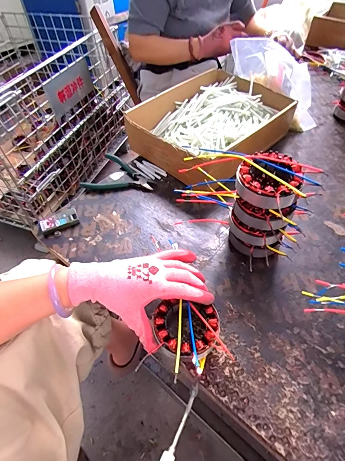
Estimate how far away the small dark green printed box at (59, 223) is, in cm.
52.2
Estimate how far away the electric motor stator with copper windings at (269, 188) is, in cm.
38.7
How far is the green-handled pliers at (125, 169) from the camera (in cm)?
59.4
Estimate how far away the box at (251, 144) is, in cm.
64.9
